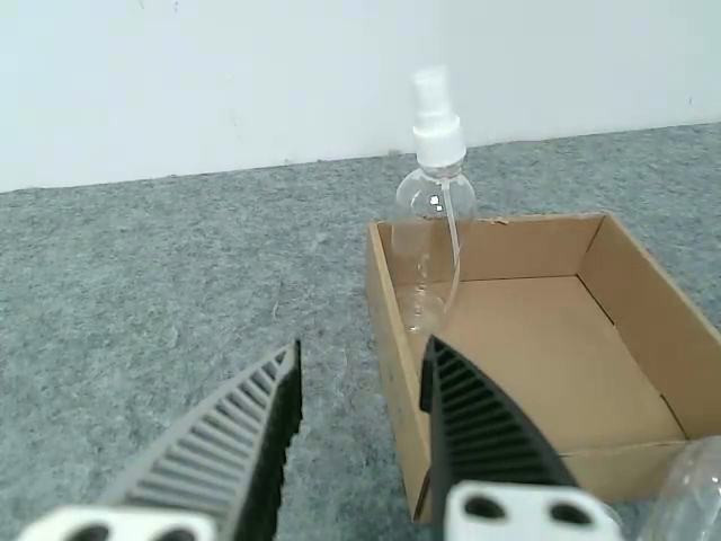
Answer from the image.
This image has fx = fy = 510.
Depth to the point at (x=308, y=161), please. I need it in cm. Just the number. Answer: 54.7
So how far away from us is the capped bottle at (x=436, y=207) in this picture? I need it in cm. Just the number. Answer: 29.4
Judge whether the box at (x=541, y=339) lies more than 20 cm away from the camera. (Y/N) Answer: Y.
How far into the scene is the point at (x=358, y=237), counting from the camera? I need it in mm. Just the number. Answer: 429
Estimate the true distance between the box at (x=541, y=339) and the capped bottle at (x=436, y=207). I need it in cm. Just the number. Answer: 12.4
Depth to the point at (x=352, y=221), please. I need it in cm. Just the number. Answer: 44.6
